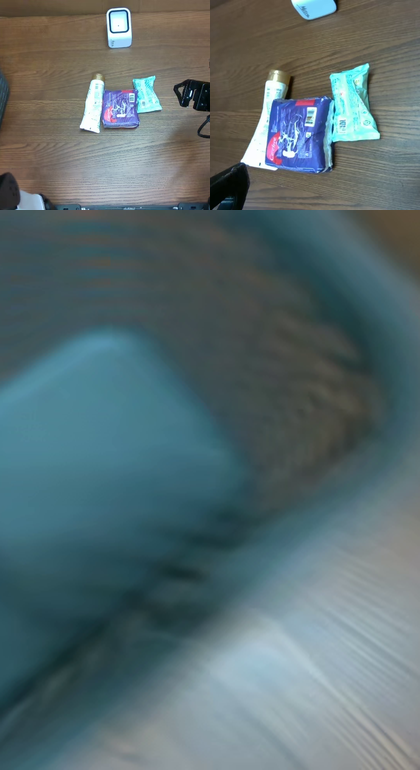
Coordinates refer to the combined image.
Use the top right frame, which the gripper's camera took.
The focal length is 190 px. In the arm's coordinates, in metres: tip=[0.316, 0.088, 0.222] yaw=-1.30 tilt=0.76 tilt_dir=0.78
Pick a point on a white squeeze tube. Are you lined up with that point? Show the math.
White squeeze tube: pixel (273, 90)
Going straight down, the gripper lands at: (401, 154)
Gap right in the picture ~ -0.243 m
Gap up in the picture ~ 0.123 m
Picture right, in the arm's axes = (cos(yaw), sin(yaw)) = (cos(-1.30), sin(-1.30)) = (0.267, -0.964)
Picture up, in the arm's axes = (-sin(yaw), cos(yaw)) = (0.964, 0.267)
Move = gap right * picture right + gap up * picture up = -0.243 * (0.267, -0.964) + 0.123 * (0.964, 0.267) = (0.054, 0.267) m
Target = tip + move = (0.316, 0.088) + (0.054, 0.267) = (0.370, 0.355) m
Length of the move = sqrt(0.054**2 + 0.267**2) = 0.272 m
Lined up (within 0.02 m)? 0.272 >= 0.02, so no
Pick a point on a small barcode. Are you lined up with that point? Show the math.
Small barcode: pixel (310, 117)
Going straight down, the gripper lands at: (401, 154)
Gap right in the picture ~ -0.138 m
Gap up in the picture ~ 0.060 m
Picture right, in the arm's axes = (cos(yaw), sin(yaw)) = (cos(-1.30), sin(-1.30)) = (0.267, -0.964)
Picture up, in the arm's axes = (-sin(yaw), cos(yaw)) = (0.964, 0.267)
Move = gap right * picture right + gap up * picture up = -0.138 * (0.267, -0.964) + 0.060 * (0.964, 0.267) = (0.021, 0.149) m
Target = tip + move = (0.316, 0.088) + (0.021, 0.149) = (0.337, 0.237) m
Length of the move = sqrt(0.021**2 + 0.149**2) = 0.150 m
Lined up (within 0.02 m)? 0.150 >= 0.02, so no
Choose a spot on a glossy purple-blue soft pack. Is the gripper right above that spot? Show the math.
Glossy purple-blue soft pack: pixel (300, 134)
Going straight down, the gripper lands at: (401, 154)
Gap right in the picture ~ -0.155 m
Gap up in the picture ~ 0.032 m
Picture right, in the arm's axes = (cos(yaw), sin(yaw)) = (cos(-1.30), sin(-1.30)) = (0.267, -0.964)
Picture up, in the arm's axes = (-sin(yaw), cos(yaw)) = (0.964, 0.267)
Move = gap right * picture right + gap up * picture up = -0.155 * (0.267, -0.964) + 0.032 * (0.964, 0.267) = (-0.011, 0.158) m
Target = tip + move = (0.316, 0.088) + (-0.011, 0.158) = (0.305, 0.246) m
Length of the move = sqrt((-0.011)**2 + 0.158**2) = 0.158 m
Lined up (within 0.02 m)? 0.158 >= 0.02, so no
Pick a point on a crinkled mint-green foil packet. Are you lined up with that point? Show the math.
Crinkled mint-green foil packet: pixel (353, 105)
Going straight down, the gripper lands at: (401, 154)
Gap right in the picture ~ -0.070 m
Gap up in the picture ~ 0.080 m
Picture right, in the arm's axes = (cos(yaw), sin(yaw)) = (cos(-1.30), sin(-1.30)) = (0.267, -0.964)
Picture up, in the arm's axes = (-sin(yaw), cos(yaw)) = (0.964, 0.267)
Move = gap right * picture right + gap up * picture up = -0.070 * (0.267, -0.964) + 0.080 * (0.964, 0.267) = (0.058, 0.089) m
Target = tip + move = (0.316, 0.088) + (0.058, 0.089) = (0.374, 0.177) m
Length of the move = sqrt(0.058**2 + 0.089**2) = 0.106 m
Lined up (within 0.02 m)? 0.106 >= 0.02, so no
